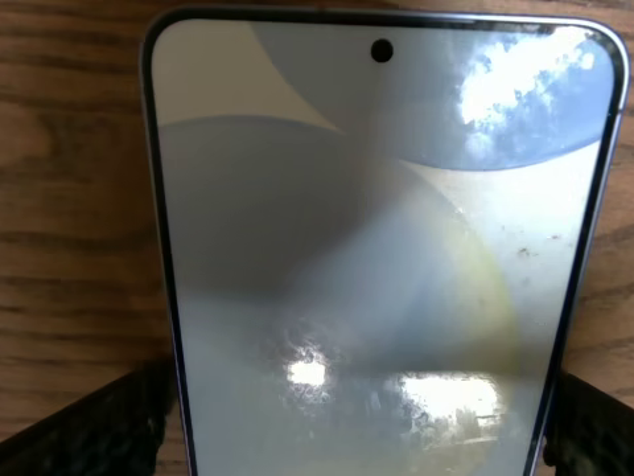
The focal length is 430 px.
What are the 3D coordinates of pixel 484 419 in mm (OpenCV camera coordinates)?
(34, 37, 84)

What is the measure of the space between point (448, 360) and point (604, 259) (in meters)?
0.037

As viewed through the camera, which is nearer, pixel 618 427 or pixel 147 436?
pixel 618 427

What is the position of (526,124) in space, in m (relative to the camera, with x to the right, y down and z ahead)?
(0.032, -0.018, 0.064)

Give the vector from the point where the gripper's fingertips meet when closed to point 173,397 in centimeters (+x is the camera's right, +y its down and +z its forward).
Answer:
(-4.1, 0.2, 0.6)

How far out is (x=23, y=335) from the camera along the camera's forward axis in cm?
10.0

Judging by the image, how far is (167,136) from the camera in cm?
7.1

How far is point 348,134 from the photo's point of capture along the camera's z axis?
0.067 m

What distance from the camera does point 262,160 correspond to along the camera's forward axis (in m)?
0.070

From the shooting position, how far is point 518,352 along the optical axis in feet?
0.257

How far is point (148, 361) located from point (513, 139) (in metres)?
0.087

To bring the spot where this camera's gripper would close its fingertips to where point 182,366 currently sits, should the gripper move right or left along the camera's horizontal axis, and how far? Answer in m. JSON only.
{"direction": "left", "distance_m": 0.034}

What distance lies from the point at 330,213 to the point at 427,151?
0.019 m

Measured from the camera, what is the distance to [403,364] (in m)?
0.081

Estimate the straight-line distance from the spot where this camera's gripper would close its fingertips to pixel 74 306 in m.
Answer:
0.062

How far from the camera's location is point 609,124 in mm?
63

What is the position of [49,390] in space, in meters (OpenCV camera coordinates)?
(-0.061, 0.035, 0.104)

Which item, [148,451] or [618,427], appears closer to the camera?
[618,427]

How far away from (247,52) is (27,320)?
77mm

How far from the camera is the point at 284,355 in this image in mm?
83

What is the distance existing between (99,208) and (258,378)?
45mm

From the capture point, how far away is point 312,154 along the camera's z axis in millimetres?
69
